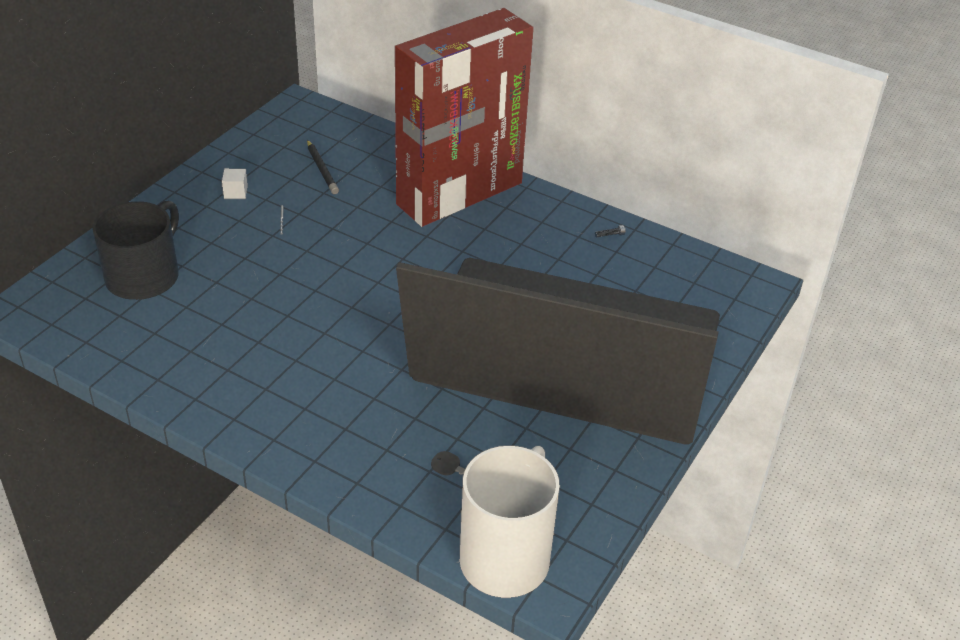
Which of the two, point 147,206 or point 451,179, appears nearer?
point 147,206

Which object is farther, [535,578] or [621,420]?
[621,420]

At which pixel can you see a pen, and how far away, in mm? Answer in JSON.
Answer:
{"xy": [322, 168], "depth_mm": 1608}

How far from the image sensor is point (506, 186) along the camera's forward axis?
159.9 cm

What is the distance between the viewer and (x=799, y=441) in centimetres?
221.4

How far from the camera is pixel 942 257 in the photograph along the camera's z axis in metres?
2.619

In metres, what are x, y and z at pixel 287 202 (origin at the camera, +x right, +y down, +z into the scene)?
(-0.246, -0.150, 1.567)

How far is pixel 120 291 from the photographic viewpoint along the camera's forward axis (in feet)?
4.647

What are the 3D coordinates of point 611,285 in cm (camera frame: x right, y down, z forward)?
(15.8, -4.1, 147.2)

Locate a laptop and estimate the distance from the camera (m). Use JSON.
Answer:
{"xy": [559, 345], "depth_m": 1.206}

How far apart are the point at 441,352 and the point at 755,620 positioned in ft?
3.014

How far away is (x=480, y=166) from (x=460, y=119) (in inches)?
3.53

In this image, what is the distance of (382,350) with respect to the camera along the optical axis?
1375 millimetres

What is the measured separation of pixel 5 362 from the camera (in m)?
1.472

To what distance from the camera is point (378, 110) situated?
1828 mm

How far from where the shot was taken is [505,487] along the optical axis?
1.161 meters

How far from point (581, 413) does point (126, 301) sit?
544 mm

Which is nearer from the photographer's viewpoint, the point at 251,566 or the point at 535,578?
the point at 535,578

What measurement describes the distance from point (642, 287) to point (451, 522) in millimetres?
423
